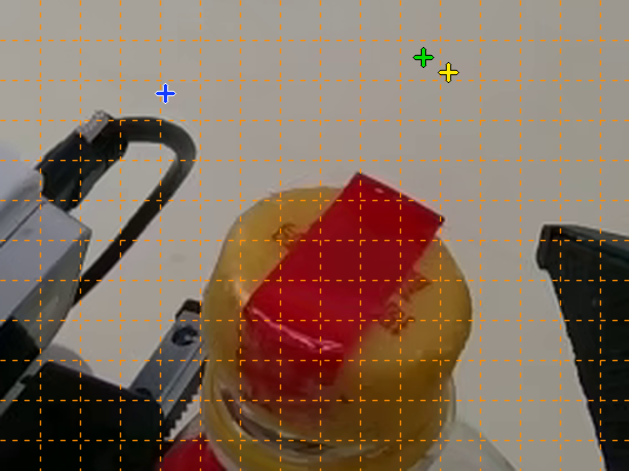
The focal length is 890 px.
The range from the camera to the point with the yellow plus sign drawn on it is 52 centimetres.
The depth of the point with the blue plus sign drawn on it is 54 centimetres.
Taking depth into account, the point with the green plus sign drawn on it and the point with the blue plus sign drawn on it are 16 centimetres apart.
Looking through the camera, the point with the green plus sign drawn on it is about 53 centimetres away.
